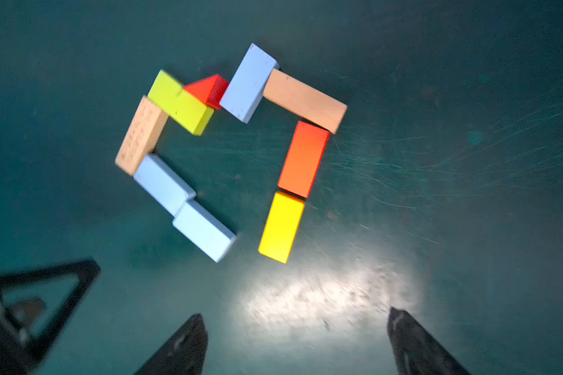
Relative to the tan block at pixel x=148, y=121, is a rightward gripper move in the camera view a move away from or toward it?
Away from
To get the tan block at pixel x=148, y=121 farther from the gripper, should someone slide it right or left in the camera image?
Left
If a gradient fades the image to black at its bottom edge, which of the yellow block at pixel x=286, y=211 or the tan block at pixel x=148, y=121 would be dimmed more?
The yellow block
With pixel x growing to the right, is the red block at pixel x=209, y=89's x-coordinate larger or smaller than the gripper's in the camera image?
Smaller
